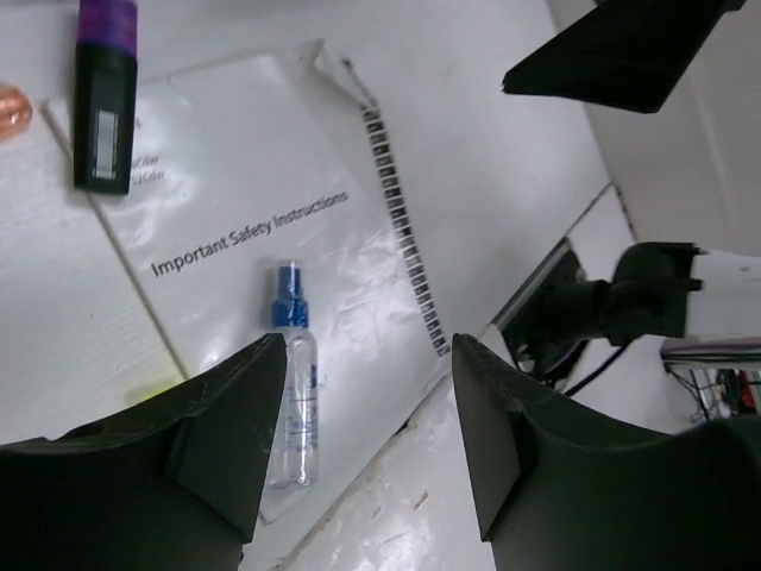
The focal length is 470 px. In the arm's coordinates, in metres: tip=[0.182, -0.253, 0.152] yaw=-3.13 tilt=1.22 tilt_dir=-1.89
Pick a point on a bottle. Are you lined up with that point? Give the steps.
Bottle: pixel (291, 405)
Going straight down, the gripper lands at: (198, 363)
Offset right in the image ≈ 0.043 m
Offset up in the image ≈ -0.023 m
Image right, in the arm's axes = (cos(yaw), sin(yaw)) = (cos(-3.13), sin(-3.13)) = (-1.000, -0.012)
Image up, in the arm's axes = (-sin(yaw), cos(yaw)) = (0.012, -1.000)
Move = offset right * image right + offset up * image up = 0.043 * (-1.000, -0.012) + (-0.023) * (0.012, -1.000) = (-0.043, 0.022) m
Goal = tip + move = (0.182, -0.253) + (-0.043, 0.022) = (0.139, -0.231) m
Length of the move = sqrt((-0.043)^2 + 0.022^2) = 0.048 m
Lined up (within 0.02 m)? 0.048 >= 0.02, so no
